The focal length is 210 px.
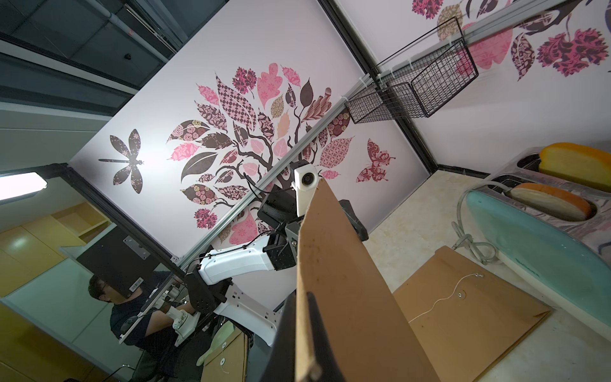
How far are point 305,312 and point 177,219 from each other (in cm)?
88.5

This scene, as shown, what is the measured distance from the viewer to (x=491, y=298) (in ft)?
1.504

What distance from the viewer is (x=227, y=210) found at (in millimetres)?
850

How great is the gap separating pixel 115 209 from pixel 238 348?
2.311 ft

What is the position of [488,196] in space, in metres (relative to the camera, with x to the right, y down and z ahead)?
(0.371, 0.023, 0.416)

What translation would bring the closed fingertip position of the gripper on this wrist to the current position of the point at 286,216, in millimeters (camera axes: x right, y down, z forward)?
(-22, 6, 304)

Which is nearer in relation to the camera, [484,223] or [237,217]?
[484,223]

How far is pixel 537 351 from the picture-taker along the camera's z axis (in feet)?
1.210

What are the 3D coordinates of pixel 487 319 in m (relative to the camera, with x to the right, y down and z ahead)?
(0.389, 0.260, 0.439)

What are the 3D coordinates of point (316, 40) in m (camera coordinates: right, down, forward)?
(0.068, -0.490, 0.784)

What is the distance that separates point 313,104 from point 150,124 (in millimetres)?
588

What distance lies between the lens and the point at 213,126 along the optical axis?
30.80 inches

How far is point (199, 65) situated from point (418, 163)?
3.087 ft

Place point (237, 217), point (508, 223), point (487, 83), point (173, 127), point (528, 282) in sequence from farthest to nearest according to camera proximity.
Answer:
point (237, 217), point (173, 127), point (487, 83), point (528, 282), point (508, 223)

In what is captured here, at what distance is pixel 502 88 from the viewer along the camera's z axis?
507mm

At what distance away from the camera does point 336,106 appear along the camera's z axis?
0.817m

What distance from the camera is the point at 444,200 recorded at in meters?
0.743

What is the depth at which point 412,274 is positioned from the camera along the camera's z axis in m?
0.623

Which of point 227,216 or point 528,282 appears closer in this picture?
point 528,282

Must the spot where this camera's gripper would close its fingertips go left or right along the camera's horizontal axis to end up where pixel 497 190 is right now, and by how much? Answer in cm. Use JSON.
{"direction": "right", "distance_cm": 38.5}

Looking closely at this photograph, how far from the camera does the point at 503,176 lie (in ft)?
1.388

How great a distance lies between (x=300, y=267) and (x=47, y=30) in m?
3.646

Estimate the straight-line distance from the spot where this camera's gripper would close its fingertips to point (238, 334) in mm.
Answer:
1083

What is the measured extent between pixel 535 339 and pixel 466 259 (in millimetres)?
186

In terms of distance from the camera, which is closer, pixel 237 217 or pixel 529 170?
pixel 529 170

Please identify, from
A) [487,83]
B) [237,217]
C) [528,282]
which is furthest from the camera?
[237,217]

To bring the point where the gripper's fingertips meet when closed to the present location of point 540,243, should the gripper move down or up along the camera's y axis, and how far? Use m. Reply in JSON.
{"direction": "down", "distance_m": 0.037}
